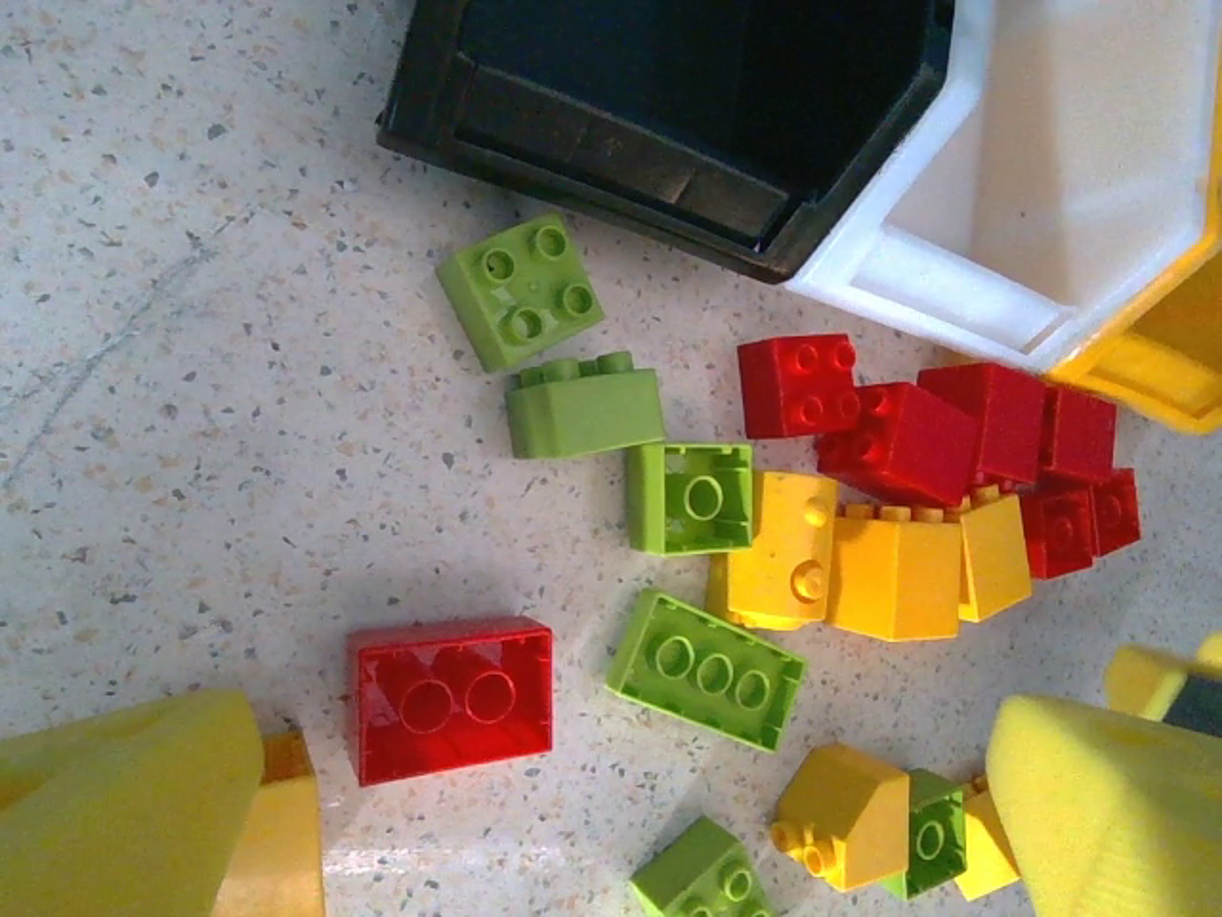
Question: The red brick at (453, 698) stays where it is. Does the green brick at (707, 669) need to be moved left or right to reach it?
Answer: left

Question: From what you can see, is the green brick at (707, 669) narrow enough to fit between fingers opened to 60 mm? Return a boolean.
Answer: True

